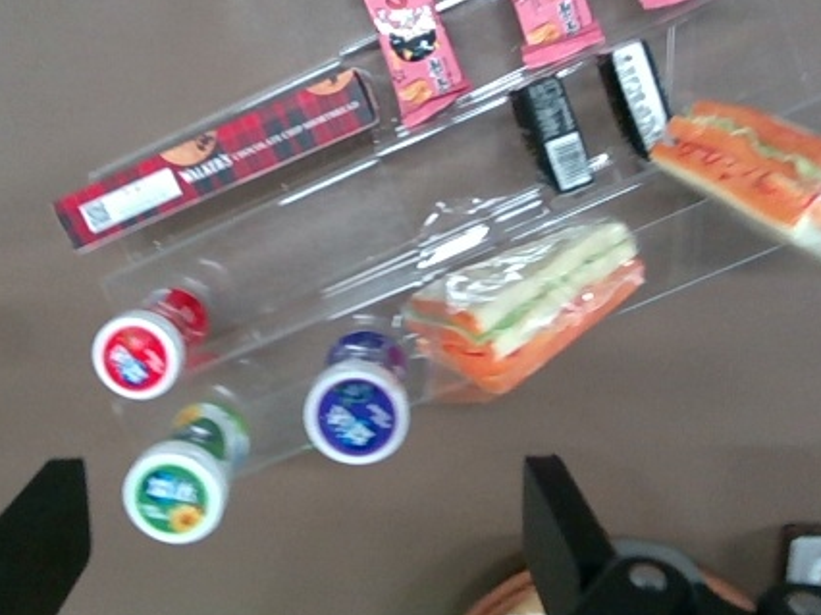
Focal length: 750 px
The axial distance from the jaws to the bigger sandwich @ (527,305) is 22.9 centimetres.
The horizontal offset in the image from the tool tip to the bigger sandwich @ (527,305) is 9.6 centimetres right.
